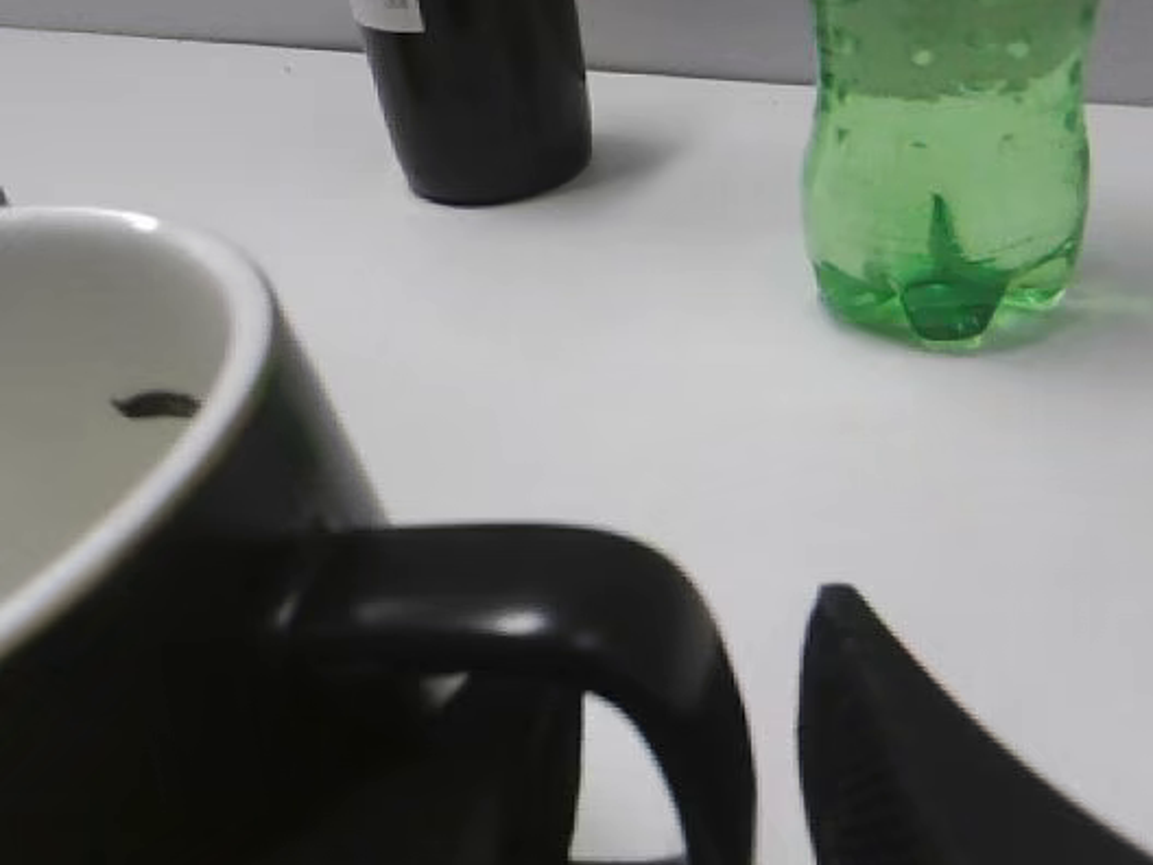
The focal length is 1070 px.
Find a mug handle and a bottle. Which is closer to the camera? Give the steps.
Mug handle: at (560, 606), depth ≈ 8.3 cm
Bottle: at (948, 147), depth ≈ 20.1 cm
Comparison: 8.3 < 20.1
Closer: mug handle
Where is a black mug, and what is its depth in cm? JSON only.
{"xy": [269, 645], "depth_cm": 8.3}
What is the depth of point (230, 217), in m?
0.319
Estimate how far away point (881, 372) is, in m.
0.221
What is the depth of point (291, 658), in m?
0.084
